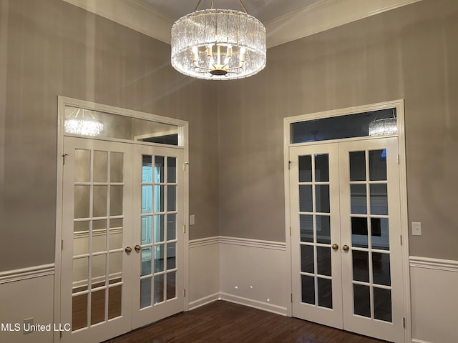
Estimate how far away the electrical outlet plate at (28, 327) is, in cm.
286.0
